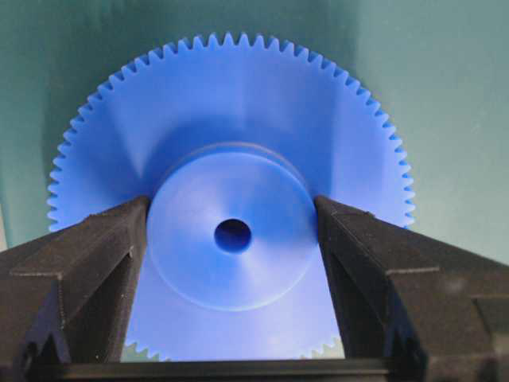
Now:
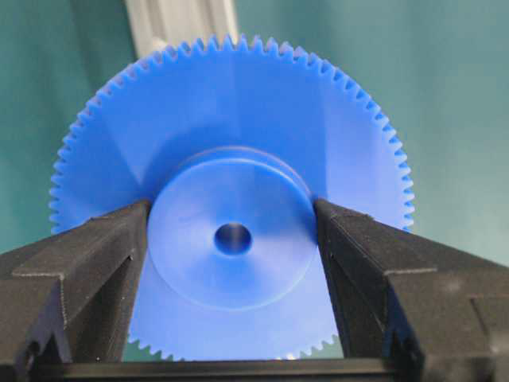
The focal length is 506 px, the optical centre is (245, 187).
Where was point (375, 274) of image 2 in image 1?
on the gripper
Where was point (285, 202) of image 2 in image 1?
moved
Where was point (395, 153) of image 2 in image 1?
moved
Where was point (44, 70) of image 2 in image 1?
out of view
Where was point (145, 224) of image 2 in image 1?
moved
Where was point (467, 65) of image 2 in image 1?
out of view
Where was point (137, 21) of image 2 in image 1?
out of view
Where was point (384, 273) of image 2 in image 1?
on the gripper
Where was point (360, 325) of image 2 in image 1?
on the gripper
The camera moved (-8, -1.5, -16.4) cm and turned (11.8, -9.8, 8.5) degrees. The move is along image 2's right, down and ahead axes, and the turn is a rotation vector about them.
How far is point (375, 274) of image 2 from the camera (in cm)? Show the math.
Match in image 1: it moves with the camera, so can't triangulate
Depth ~ 10.2 cm
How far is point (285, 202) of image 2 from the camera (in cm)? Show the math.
Match in image 1: it moved, so can't triangulate
Depth ~ 15.5 cm
